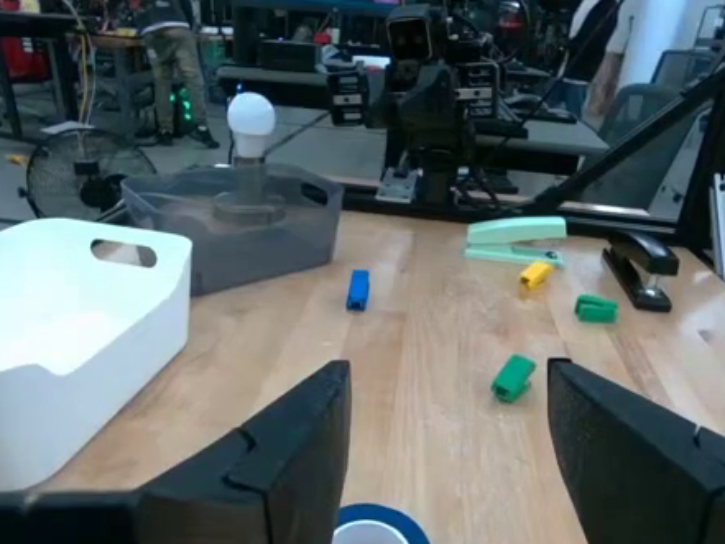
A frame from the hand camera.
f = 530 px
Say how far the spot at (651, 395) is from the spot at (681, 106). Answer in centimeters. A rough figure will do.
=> 44 centimeters or so.
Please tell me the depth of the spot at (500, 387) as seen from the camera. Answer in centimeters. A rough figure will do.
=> 37 centimeters from the camera.
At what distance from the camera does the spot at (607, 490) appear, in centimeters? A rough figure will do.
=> Looks like 8 centimeters.
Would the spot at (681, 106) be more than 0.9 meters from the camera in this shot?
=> no
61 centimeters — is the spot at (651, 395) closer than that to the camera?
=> yes
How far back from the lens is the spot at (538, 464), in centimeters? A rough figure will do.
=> 32 centimeters or so.
